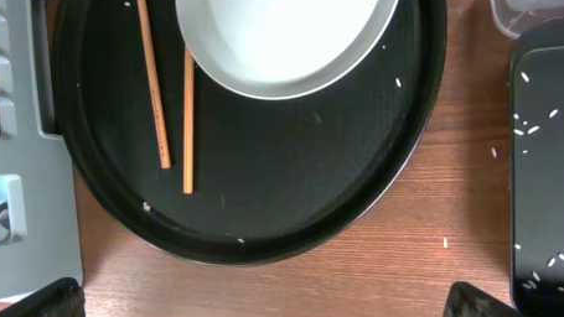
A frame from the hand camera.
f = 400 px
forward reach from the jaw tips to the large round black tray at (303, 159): 22 cm
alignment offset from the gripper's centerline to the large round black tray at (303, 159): right by 3 cm, down by 7 cm
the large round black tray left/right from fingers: right by 3 cm
